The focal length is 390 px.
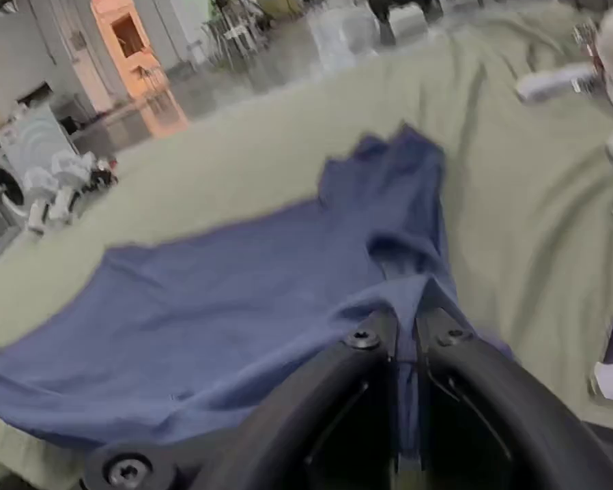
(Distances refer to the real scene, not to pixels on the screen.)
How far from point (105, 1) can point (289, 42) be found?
4444 mm

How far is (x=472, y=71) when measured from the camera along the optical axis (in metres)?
0.654

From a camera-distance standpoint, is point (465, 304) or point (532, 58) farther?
point (532, 58)

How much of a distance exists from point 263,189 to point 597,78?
584 millimetres

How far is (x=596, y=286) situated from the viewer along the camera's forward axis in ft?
0.848

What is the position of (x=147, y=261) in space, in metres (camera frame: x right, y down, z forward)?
(-0.264, 0.037, 0.630)

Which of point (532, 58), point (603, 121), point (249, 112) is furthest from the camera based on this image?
point (249, 112)

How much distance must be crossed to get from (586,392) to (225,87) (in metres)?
4.597

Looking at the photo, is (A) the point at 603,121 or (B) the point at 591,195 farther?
(A) the point at 603,121

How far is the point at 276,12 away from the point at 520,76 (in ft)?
24.112

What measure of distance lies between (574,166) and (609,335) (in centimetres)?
22.5

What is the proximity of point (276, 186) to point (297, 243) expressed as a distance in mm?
176

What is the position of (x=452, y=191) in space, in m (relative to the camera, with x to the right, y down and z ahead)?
(0.172, -0.060, 0.432)

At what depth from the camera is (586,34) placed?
0.551 meters

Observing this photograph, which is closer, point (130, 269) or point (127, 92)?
point (130, 269)

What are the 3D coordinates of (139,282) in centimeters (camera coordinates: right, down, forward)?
(-26.1, 6.8, 58.9)

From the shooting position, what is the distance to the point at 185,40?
645.3cm

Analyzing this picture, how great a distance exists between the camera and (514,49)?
641 millimetres

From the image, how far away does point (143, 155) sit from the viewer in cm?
121.2

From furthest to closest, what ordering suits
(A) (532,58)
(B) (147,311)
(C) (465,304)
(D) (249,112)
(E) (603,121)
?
(D) (249,112) > (A) (532,58) > (B) (147,311) > (E) (603,121) > (C) (465,304)

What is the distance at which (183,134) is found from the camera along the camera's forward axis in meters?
1.190

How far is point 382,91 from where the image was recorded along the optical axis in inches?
30.36

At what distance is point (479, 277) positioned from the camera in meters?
0.331
